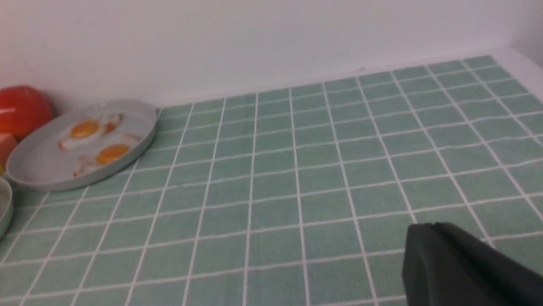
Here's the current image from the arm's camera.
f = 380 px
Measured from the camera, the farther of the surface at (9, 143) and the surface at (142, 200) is the surface at (9, 143).
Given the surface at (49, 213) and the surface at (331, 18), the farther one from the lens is the surface at (331, 18).
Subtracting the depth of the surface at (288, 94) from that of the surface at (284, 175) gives -14.4cm.
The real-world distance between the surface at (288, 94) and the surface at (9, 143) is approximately 37.5cm.
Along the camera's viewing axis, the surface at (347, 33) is 51.9cm out.
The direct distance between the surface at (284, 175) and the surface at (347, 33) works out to 23.3cm.
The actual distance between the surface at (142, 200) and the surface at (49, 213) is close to 10.6cm.
